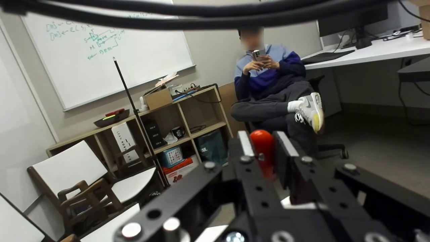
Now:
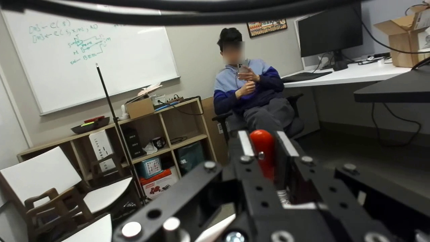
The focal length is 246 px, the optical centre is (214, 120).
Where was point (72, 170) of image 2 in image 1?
[98, 162]
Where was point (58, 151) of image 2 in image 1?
[83, 145]
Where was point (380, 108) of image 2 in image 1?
[408, 86]
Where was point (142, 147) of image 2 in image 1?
[163, 137]
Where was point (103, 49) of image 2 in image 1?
[119, 42]
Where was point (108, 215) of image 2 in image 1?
[136, 204]
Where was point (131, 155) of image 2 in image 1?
[152, 145]
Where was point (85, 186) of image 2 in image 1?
[111, 177]
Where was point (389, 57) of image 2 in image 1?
[419, 30]
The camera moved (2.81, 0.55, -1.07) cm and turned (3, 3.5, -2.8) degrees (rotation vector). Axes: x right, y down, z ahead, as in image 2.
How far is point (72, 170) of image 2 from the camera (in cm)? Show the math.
Same point in image 1: (98, 162)
Lens distortion: small
Without the rotation = (98, 162) rotated by (-3, -3.5, 2.8) degrees = (75, 171)
Parallax in x = 75 - 72 = 3 px, too small to triangulate
Depth by eye ≈ 174.1 cm
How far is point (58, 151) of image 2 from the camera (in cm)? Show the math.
Same point in image 1: (83, 145)
Lens distortion: small
Without the rotation = (83, 145) rotated by (-3, -3.5, 2.8) degrees = (61, 152)
Parallax in x = 61 - 58 = 3 px, too small to triangulate
Depth by eye ≈ 173.2 cm
